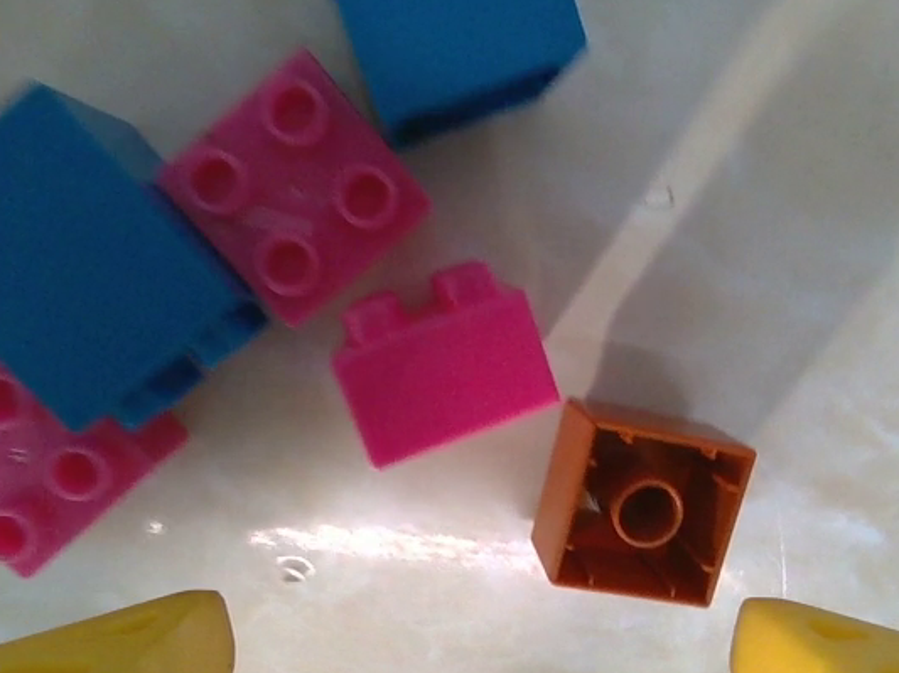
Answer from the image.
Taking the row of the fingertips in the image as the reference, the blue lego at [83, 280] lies above it.
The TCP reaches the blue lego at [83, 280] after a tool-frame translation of 0.06 m to the left, 0.04 m up and 0.02 m forward.
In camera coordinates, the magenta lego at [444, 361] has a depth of 0.10 m.
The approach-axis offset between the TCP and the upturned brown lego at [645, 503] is 0.04 m.
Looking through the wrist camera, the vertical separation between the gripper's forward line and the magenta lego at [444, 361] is 0.03 m up.
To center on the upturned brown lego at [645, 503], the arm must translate right.
